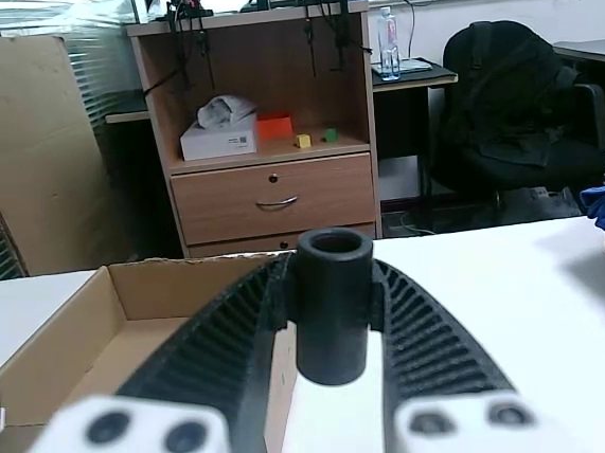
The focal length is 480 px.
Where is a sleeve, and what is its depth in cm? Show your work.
Location: (333, 302)
Edges: (334, 229), (334, 385)
Apparent size = 385 − 229 = 156 px
Physical size ≈ 4.2 cm
Depth = focal length × physical size / apparent size = 480 × 4.2 / 156 = 12.9 cm
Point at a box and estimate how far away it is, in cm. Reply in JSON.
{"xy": [94, 331], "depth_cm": 32.4}
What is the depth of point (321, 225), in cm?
103.0
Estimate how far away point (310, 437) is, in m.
0.247
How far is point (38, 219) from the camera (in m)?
0.877
